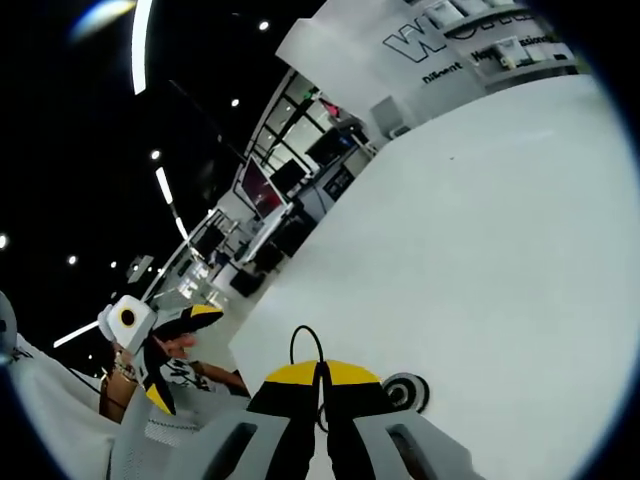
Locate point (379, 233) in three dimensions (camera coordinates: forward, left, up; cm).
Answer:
(38.2, -10.7, 4.2)

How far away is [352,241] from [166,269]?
5377mm

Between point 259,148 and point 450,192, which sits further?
point 259,148

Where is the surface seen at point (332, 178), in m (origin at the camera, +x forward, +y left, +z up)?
(2.144, -0.110, 0.822)

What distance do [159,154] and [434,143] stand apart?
3.243m

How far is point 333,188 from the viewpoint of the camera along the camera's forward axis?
84.76 inches

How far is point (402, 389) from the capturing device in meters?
0.132

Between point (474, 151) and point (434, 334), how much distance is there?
15.44 inches

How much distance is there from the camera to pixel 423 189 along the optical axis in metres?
0.374

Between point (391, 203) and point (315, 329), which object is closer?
point (315, 329)

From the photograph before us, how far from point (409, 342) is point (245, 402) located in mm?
287

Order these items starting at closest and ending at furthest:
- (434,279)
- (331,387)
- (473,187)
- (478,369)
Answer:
1. (331,387)
2. (478,369)
3. (434,279)
4. (473,187)

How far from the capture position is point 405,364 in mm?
167

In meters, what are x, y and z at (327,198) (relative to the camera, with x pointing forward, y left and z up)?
(2.135, -0.055, 0.594)

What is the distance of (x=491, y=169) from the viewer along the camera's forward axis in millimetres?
245

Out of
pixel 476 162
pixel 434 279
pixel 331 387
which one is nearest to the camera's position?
pixel 331 387

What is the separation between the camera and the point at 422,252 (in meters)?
0.261

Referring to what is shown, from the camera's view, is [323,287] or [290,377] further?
[323,287]

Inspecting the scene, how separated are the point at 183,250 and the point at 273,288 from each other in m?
5.004

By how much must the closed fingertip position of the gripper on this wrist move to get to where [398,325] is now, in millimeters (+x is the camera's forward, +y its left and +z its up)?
(82, -77, -13)

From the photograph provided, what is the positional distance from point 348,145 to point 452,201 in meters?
2.396

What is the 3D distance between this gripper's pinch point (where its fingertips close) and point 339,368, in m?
0.040

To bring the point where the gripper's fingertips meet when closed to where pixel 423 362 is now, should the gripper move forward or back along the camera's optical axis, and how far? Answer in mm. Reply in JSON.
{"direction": "forward", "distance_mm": 29}

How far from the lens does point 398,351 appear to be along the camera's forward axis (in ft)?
0.602

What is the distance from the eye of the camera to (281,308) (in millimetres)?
454

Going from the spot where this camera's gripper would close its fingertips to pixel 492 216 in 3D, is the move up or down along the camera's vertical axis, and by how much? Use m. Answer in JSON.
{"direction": "up", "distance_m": 0.111}

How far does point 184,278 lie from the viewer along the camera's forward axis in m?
4.270
